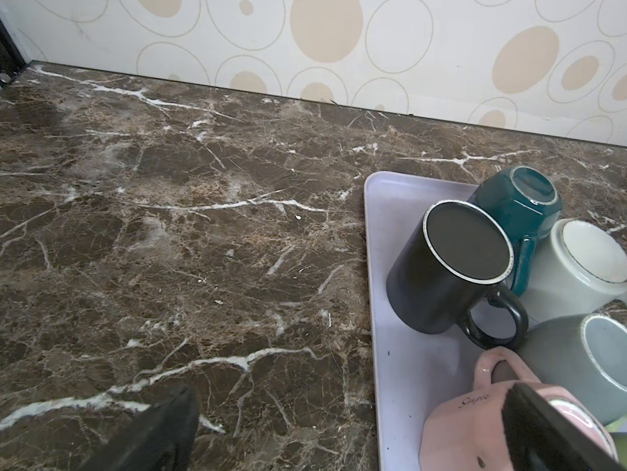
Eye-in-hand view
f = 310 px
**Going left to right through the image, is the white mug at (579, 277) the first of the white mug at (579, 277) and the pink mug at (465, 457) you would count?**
no

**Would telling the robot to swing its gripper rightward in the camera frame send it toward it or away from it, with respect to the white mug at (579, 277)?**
toward it

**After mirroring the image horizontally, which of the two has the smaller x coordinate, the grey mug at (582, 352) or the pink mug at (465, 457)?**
the grey mug

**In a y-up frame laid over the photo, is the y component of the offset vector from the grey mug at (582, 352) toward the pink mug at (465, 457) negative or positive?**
negative

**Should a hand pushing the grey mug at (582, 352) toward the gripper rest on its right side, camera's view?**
yes

